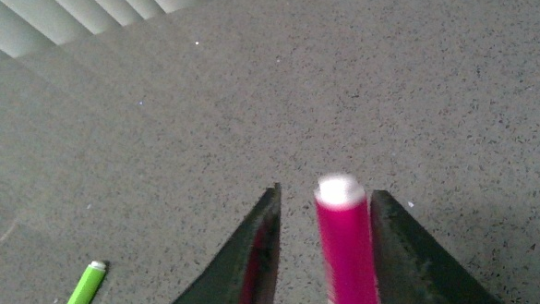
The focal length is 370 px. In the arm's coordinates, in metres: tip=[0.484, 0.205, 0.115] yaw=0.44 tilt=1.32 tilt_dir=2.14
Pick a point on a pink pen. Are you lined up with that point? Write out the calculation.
Pink pen: at (347, 284)
Spot straight below the gripper: (332, 210)
Error right in the image ≈ -0.004 m
Error up in the image ≈ -0.014 m
Image right, in the arm's axes = (cos(yaw), sin(yaw)) = (cos(0.44), sin(0.44)) = (0.905, 0.426)
Image up, in the arm's axes = (-sin(yaw), cos(yaw)) = (-0.426, 0.905)
Move = error right × image right + error up × image up = -0.004 × (0.905, 0.426) + (-0.014) × (-0.426, 0.905) = (0.002, -0.014) m
Goal = tip + move = (0.484, 0.205) + (0.002, -0.014) = (0.486, 0.191) m
Distance to move = √(0.002² + (-0.014)²) = 0.014 m
Lined up (within 0.02 m)? 0.014 < 0.02, so yes
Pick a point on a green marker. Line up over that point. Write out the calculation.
Green marker: at (80, 298)
Spot straight below the gripper: (332, 210)
Error right in the image ≈ -0.254 m
Error up in the image ≈ 0.041 m (measured parallel to the ground, though from here the point appears below the landing spot)
Image right, in the arm's axes = (cos(yaw), sin(yaw)) = (cos(0.44), sin(0.44)) = (0.905, 0.426)
Image up, in the arm's axes = (-sin(yaw), cos(yaw)) = (-0.426, 0.905)
Move = error right × image right + error up × image up = -0.254 × (0.905, 0.426) + 0.041 × (-0.426, 0.905) = (-0.247, -0.071) m
Goal = tip + move = (0.484, 0.205) + (-0.247, -0.071) = (0.237, 0.134) m
Distance to move = √((-0.247)² + (-0.071)²) = 0.257 m
Lined up already (within 0.02 m)? 0.257 ≥ 0.02, so no
